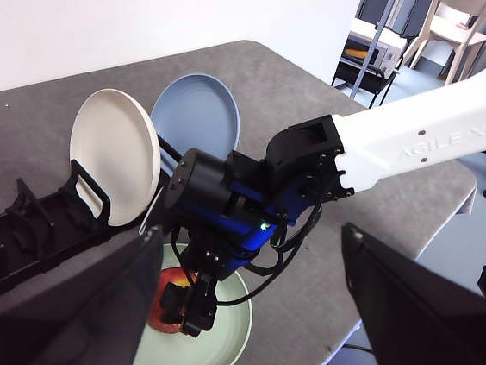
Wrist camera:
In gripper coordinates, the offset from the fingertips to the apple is 98 millimetres to the left, 237 millimetres down and 294 millimetres forward.
